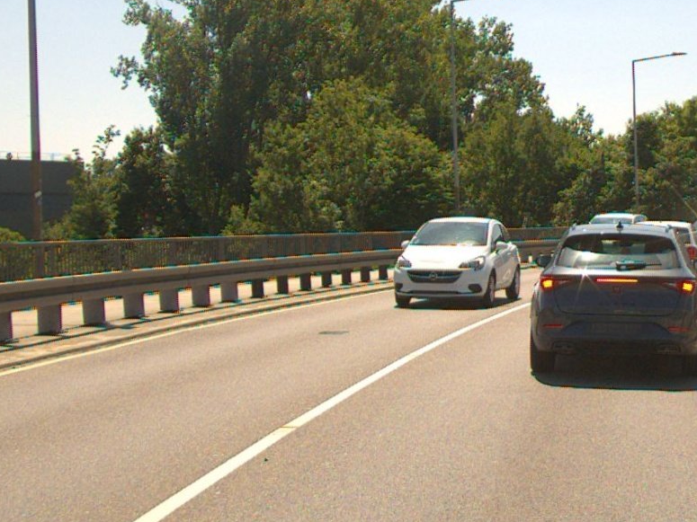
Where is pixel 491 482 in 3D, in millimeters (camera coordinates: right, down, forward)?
(820, 1212, 8363)

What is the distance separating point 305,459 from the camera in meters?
9.28

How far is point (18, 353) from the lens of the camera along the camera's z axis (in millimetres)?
16088

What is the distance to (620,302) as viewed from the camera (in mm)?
13027

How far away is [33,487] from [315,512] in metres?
1.80

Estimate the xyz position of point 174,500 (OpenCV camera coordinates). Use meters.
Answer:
(-0.92, 1.22, 7.98)

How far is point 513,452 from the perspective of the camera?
30.8 feet

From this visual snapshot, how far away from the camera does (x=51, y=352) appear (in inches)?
641

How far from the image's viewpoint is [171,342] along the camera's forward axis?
18.1m

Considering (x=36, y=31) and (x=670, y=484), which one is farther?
(x=36, y=31)

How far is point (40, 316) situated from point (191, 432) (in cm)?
812

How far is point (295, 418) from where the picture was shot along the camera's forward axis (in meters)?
11.2

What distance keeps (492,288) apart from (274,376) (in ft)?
37.1

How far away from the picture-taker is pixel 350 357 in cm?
1619

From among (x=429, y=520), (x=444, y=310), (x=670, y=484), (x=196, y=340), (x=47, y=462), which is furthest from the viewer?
(x=444, y=310)

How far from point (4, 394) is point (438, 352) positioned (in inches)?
207

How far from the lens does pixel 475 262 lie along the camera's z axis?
2494 centimetres

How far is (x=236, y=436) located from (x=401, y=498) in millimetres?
2527

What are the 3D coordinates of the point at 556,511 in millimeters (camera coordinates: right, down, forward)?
(1071, 1241, 7490)

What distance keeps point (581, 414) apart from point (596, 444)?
1554mm

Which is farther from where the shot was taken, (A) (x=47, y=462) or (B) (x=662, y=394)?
(B) (x=662, y=394)

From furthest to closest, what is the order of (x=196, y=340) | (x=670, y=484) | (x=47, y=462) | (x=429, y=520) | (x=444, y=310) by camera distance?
(x=444, y=310) > (x=196, y=340) > (x=47, y=462) > (x=670, y=484) > (x=429, y=520)
